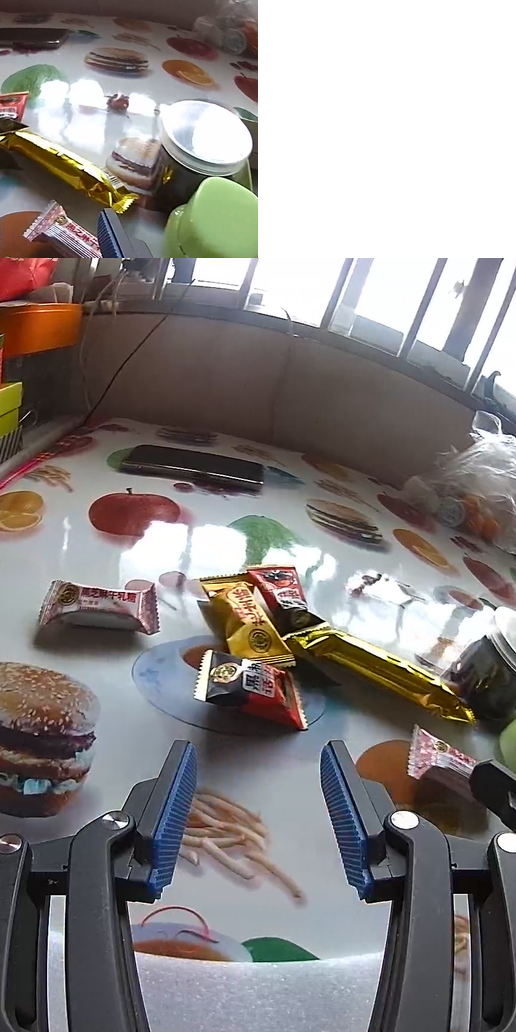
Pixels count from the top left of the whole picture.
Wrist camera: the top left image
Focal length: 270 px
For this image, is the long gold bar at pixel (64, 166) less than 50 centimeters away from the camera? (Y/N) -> Y
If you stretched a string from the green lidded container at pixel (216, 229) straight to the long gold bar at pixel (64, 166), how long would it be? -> about 12.3 centimeters
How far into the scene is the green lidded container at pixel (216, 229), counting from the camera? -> about 12.5 centimeters
